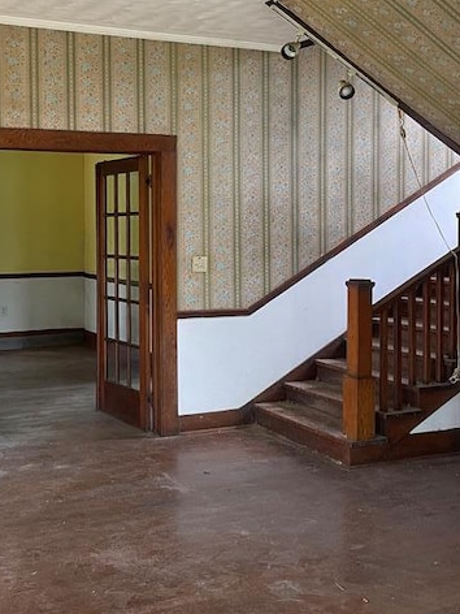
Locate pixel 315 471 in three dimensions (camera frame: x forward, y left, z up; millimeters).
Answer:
(5007, -498, -959)

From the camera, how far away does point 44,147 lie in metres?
5.17

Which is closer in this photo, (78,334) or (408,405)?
(408,405)

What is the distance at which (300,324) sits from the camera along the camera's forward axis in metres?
6.20

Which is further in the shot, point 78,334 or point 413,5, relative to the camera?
point 78,334

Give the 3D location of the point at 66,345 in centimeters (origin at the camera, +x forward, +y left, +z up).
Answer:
(988, 196, -45)

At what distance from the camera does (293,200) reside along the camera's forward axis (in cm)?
608

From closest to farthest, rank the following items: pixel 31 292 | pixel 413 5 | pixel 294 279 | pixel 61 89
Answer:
pixel 413 5 < pixel 61 89 < pixel 294 279 < pixel 31 292

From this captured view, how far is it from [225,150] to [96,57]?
1.13 metres

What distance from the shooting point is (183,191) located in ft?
18.6

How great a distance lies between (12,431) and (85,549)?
87.5 inches

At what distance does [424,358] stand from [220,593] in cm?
251

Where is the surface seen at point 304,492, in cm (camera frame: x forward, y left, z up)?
(463, -40, -100)

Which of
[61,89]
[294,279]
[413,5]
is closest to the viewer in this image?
[413,5]

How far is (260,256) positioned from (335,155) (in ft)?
3.33

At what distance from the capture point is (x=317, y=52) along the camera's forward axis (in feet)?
19.8

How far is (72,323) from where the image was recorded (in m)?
10.0

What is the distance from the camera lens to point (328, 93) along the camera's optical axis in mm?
6146

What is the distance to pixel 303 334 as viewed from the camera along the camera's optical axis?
6229 millimetres

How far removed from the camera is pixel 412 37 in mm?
4098

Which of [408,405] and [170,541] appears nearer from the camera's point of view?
[170,541]

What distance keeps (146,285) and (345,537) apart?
2421 millimetres

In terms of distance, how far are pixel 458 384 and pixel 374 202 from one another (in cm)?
168
